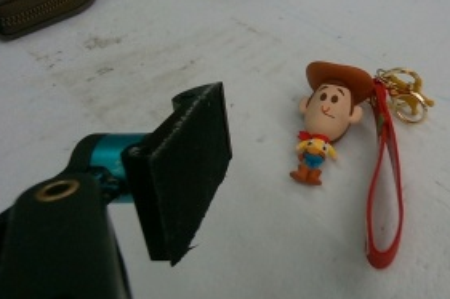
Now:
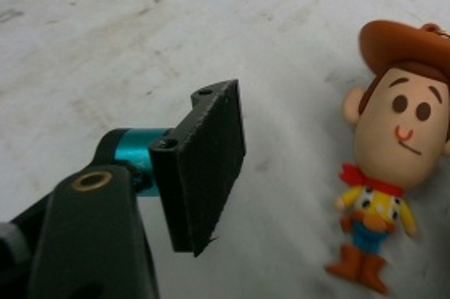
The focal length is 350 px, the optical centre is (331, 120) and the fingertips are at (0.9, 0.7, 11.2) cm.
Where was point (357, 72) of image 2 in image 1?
[308, 95]
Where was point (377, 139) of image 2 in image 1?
[313, 113]
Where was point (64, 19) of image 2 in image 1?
[138, 72]
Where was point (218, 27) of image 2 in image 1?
[229, 75]
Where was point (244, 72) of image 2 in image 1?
[245, 97]
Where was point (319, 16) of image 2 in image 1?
[287, 69]
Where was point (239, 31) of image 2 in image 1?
[241, 76]
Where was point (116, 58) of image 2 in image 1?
[171, 91]
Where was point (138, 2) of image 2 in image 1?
[181, 63]
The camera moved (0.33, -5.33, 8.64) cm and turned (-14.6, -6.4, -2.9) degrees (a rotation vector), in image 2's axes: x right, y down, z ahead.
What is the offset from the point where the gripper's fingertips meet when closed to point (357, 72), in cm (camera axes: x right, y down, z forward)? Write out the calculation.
Same point in image 1: (308, 95)
Lens distortion: small
Corrected for the turn = (308, 95) rotated by (14.6, 6.4, 2.9) degrees = (351, 1)
Shift in y = 1 - 72 = -71 px
Pixels from centre = 1 - 120 = -119 px
Depth = (focal length * move down - pixels from centre * move ahead) / shift = (350 * (-5.33) - (-119) * 8.64) / (-71) = (-1865.5 - (-1028.16)) / (-71) = -837.34 / (-71) = 11.8 cm
Right of the camera = (x - centre x) * depth / focal length = (357 - 331) * 11.8 / 350 = 0.9 cm
Down from the camera = (y - centre y) * depth / focal length = (72 - 120) * 11.8 / 350 = -1.6 cm
Offset = (right, down, depth) - fingertips = (0.9, -1.6, 11.8) - (0.9, 0.7, 11.2) = (0.0, -2.3, 0.6) cm
Between the fingers? no
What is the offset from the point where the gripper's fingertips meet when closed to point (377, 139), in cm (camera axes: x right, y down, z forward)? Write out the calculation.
Same point in image 1: (313, 113)
Lens distortion: small
Corrected for the turn = (313, 113) rotated by (14.6, 6.4, 2.9) degrees = (355, 21)
Shift in y = 21 - 139 = -118 px
Pixels from centre = 21 - 120 = -99 px
Depth = (focal length * move down - pixels from centre * move ahead) / shift = (350 * (-5.33) - (-99) * 8.64) / (-118) = (-1865.5 - (-855.36)) / (-118) = -1010.14 / (-118) = 8.6 cm
Right of the camera = (x - centre x) * depth / focal length = (377 - 331) * 8.6 / 350 = 1.1 cm
Down from the camera = (y - centre y) * depth / focal length = (139 - 120) * 8.6 / 350 = 0.5 cm
Offset = (right, down, depth) - fingertips = (1.1, 0.5, 8.6) - (0.9, 0.7, 11.2) = (0.2, -0.2, -2.6) cm
Between the fingers? yes
